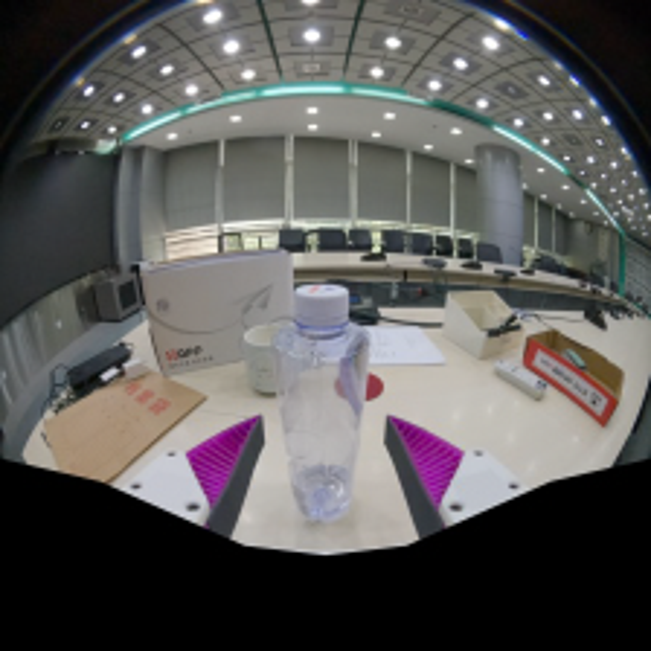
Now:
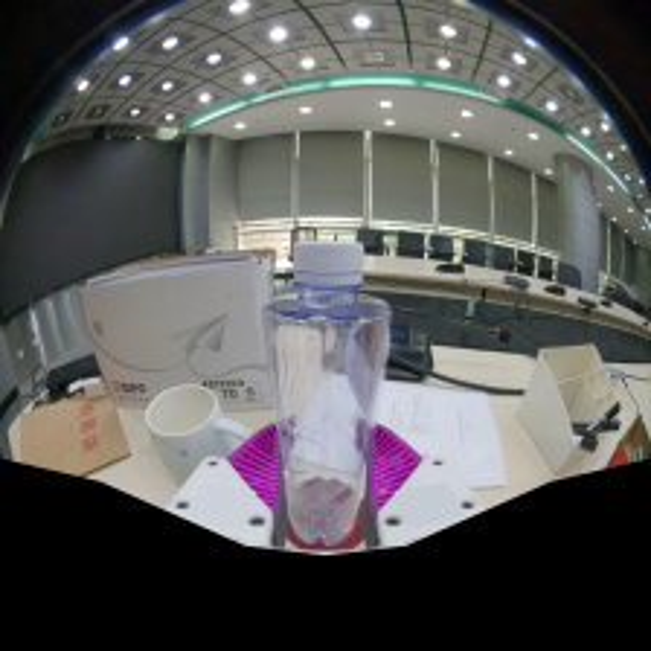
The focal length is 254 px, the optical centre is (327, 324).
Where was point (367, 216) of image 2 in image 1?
[289, 217]
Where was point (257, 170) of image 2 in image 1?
[183, 179]
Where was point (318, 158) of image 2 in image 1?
[242, 164]
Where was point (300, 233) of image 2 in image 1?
[225, 239]
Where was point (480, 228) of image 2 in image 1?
[397, 218]
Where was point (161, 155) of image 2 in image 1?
[98, 169]
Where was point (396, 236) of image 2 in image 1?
[317, 233]
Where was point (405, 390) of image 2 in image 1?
[368, 329]
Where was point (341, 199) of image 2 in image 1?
[264, 202]
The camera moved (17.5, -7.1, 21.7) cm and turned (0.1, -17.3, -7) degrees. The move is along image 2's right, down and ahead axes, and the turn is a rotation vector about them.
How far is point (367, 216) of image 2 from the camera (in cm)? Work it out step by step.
Same point in image 1: (289, 217)
Lens distortion: too large to triangulate
Estimated depth ≈ 448.9 cm
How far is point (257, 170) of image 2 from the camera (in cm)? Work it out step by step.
Same point in image 1: (183, 179)
Lens distortion: too large to triangulate
Estimated depth ≈ 433.0 cm
